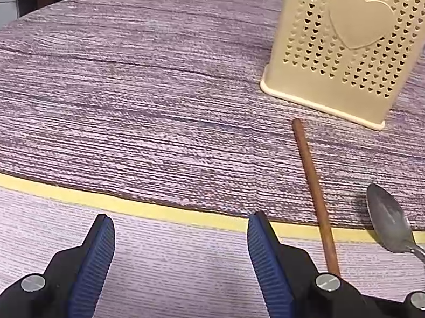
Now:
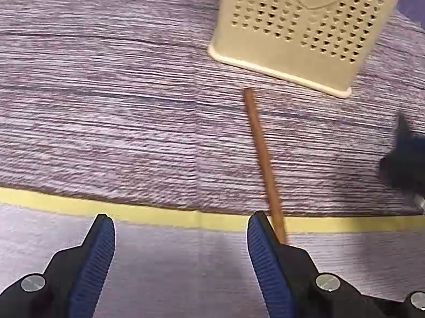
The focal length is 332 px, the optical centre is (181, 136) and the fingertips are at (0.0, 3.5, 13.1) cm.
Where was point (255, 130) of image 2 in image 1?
[304, 154]
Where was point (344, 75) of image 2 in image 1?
[379, 109]
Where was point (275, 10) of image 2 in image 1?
[321, 50]
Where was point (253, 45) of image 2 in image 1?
[301, 81]
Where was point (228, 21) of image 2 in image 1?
[280, 59]
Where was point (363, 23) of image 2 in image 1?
[396, 62]
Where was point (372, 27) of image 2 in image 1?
[404, 66]
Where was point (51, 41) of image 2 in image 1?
[117, 67]
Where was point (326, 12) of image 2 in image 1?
[365, 52]
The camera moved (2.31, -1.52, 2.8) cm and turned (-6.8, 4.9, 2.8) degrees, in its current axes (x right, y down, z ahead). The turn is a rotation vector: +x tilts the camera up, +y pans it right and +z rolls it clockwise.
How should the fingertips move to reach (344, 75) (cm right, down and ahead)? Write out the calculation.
Same point in image 1: (379, 109)
Lens distortion: too large to triangulate
Estimated depth ≈ 25.3 cm
Right of the camera ≈ 13.8 cm
Down from the camera ≈ -5.1 cm
From the fingertips = (right, down, depth) - fingertips = (13.8, -5.1, 25.3) - (0.0, 3.5, 13.1) = (13.8, -8.6, 12.2) cm
If I closed now, would that point be between the fingertips? no
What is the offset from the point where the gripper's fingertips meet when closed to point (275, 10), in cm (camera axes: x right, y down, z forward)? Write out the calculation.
Same point in image 1: (321, 50)
Lens distortion: too large to triangulate
Estimated depth ≈ 23.2 cm
Right of the camera ≈ 7.1 cm
Down from the camera ≈ -9.6 cm
From the fingertips = (right, down, depth) - fingertips = (7.1, -9.6, 23.2) - (0.0, 3.5, 13.1) = (7.1, -13.1, 10.1) cm
If I closed now, would that point be between the fingertips? no
